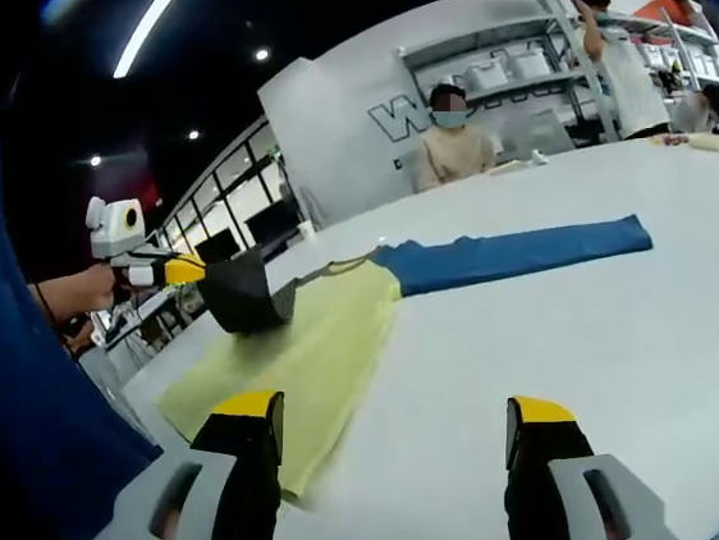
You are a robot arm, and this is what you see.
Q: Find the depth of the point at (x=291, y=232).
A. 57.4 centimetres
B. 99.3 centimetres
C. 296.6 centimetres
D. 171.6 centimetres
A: C. 296.6 centimetres
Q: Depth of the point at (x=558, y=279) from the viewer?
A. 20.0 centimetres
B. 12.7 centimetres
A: A. 20.0 centimetres
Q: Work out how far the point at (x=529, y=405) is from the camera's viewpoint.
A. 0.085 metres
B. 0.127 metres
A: A. 0.085 metres
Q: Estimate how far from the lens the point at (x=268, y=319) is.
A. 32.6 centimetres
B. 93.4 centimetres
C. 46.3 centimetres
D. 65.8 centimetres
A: A. 32.6 centimetres
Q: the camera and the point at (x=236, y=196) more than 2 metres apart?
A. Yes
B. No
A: A. Yes
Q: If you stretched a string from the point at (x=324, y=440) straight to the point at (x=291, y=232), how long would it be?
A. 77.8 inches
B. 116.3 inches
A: B. 116.3 inches
